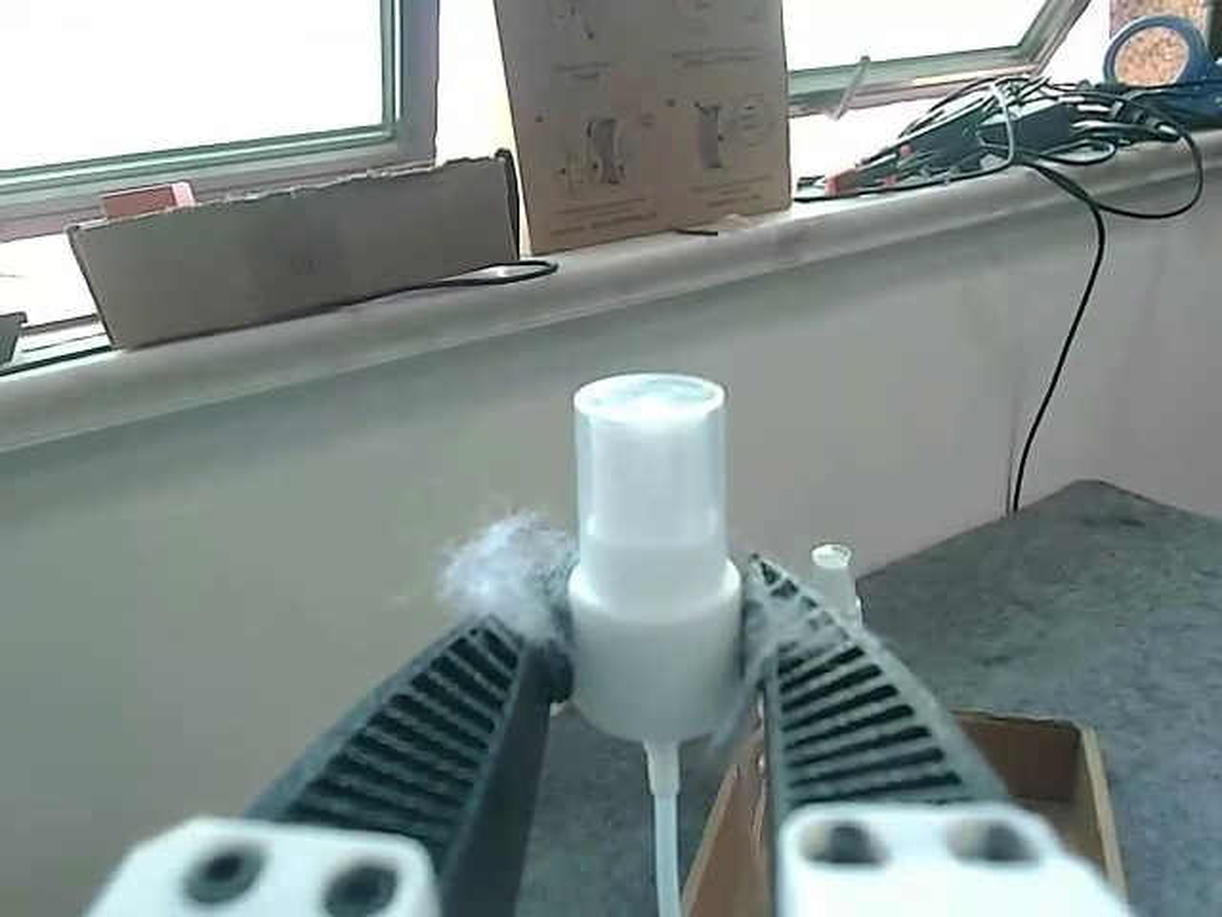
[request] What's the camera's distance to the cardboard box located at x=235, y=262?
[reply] Estimated at 35.5cm.
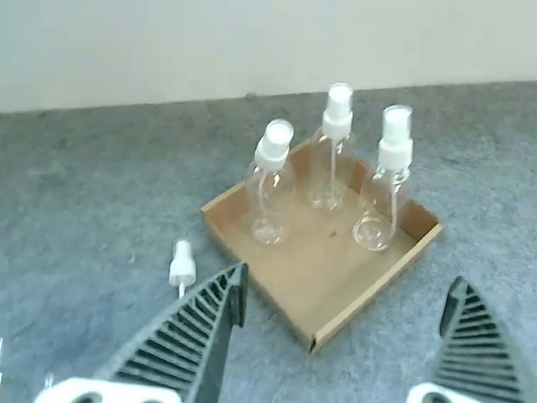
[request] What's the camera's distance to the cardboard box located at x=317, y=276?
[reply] Estimated at 34.3cm.
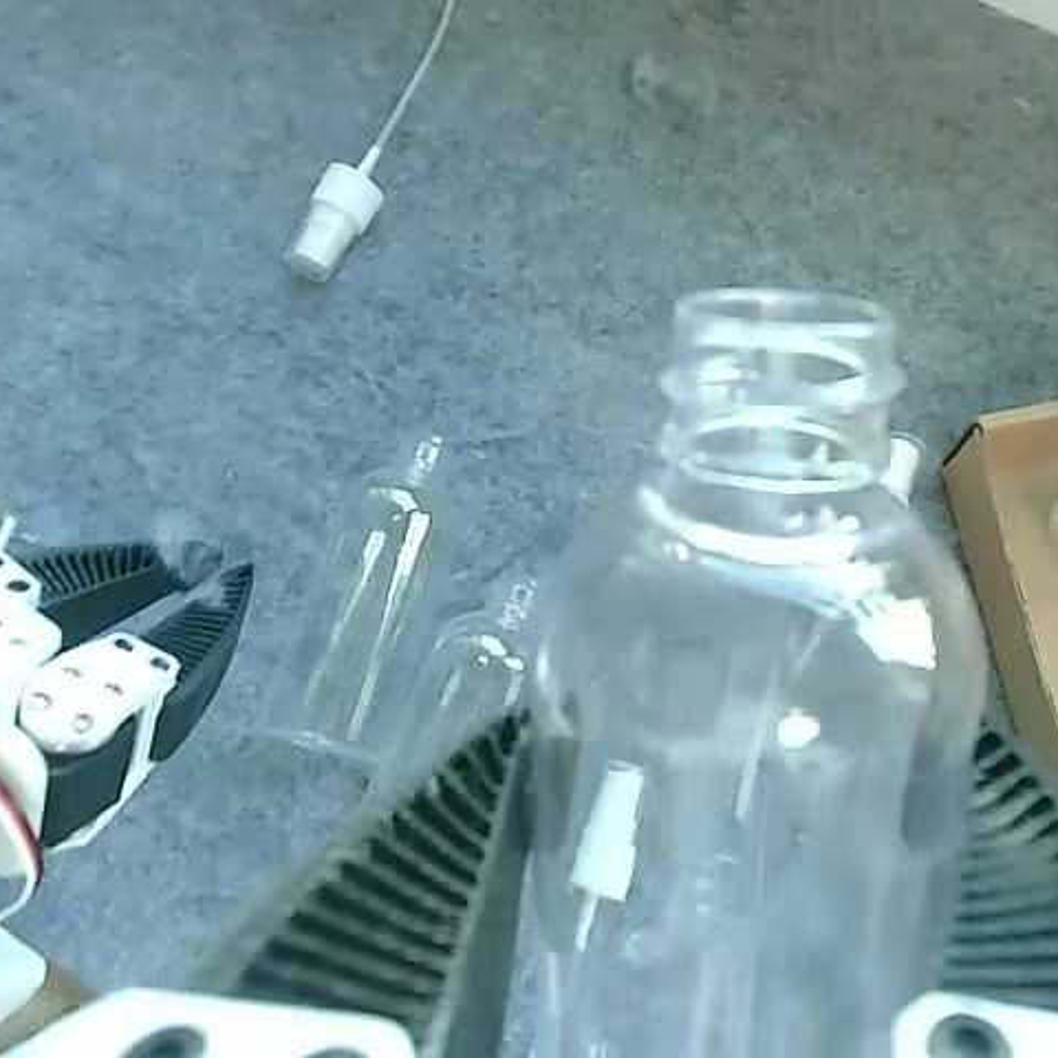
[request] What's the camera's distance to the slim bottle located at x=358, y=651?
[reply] Estimated at 34.3cm.
